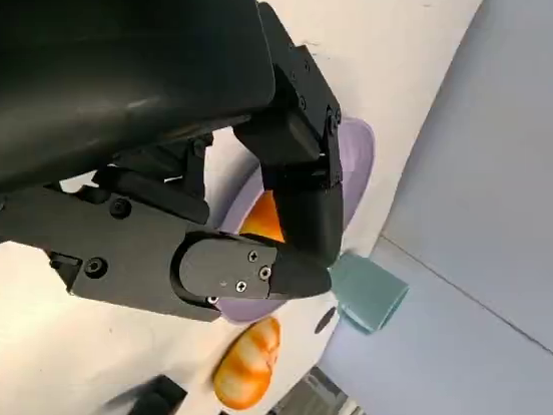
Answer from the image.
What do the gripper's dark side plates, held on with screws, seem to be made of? They seem to be made of dark metal or hard plastic.
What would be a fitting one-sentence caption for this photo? A black robotic gripper reaches over a purple dish on a pale tabletop, with a bread-like item and a green cup nearby.
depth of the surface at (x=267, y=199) 29.9 cm
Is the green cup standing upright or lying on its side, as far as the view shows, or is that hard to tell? It is hard to tell for certain because the camera view is tilted and the gripper hides part of the cup.
